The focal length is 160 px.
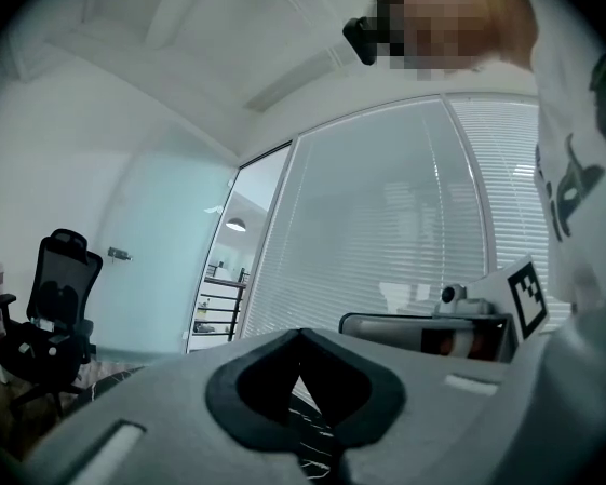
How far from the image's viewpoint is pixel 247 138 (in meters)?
2.047

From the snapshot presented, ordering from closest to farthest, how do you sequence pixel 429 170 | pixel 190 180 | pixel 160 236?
pixel 429 170 → pixel 160 236 → pixel 190 180

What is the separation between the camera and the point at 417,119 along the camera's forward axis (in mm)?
712

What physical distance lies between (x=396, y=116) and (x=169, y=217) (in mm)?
1997

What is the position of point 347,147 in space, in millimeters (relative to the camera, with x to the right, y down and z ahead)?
(277, -599, 936)

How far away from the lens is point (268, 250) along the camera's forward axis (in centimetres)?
101.3

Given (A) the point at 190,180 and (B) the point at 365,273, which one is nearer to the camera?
(B) the point at 365,273

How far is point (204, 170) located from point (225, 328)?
2.169 m

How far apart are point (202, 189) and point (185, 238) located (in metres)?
0.547

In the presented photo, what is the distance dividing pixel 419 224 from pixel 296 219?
2.098 ft

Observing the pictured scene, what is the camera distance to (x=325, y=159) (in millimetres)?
1007

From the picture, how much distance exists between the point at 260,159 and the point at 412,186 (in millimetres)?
1523

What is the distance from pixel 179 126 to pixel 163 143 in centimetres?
26.1

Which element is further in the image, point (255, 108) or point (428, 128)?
point (255, 108)

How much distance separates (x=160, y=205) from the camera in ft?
4.008

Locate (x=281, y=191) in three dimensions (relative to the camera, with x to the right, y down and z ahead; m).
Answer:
(-0.154, -0.367, 1.145)

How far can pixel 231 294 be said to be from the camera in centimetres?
231.8

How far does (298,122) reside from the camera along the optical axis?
4.651 feet

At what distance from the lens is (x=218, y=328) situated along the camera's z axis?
205.0cm

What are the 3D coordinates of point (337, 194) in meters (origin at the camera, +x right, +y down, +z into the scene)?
(0.185, -0.257, 0.854)

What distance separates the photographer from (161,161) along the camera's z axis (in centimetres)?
118.1

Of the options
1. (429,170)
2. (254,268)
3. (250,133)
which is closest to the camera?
(429,170)

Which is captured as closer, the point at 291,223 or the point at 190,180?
the point at 291,223
